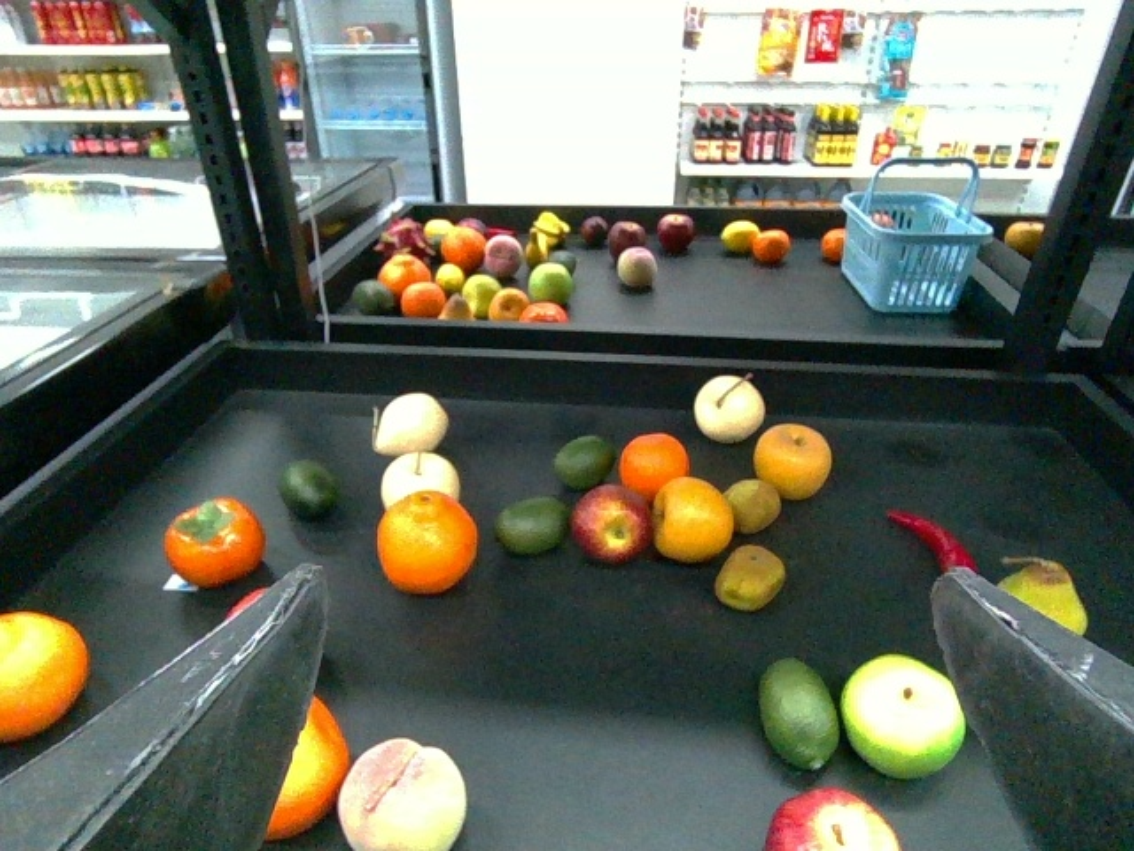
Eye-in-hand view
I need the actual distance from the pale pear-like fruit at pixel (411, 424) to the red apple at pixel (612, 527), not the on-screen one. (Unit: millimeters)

Just about 302 millimeters.

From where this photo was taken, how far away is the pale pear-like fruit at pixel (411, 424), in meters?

Close to 0.863 meters.

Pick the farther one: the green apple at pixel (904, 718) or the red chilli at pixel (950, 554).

I think the red chilli.

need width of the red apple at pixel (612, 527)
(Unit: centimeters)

I'd say 8.1 centimeters.

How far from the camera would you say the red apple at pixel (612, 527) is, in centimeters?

Roughly 70.3 centimeters.

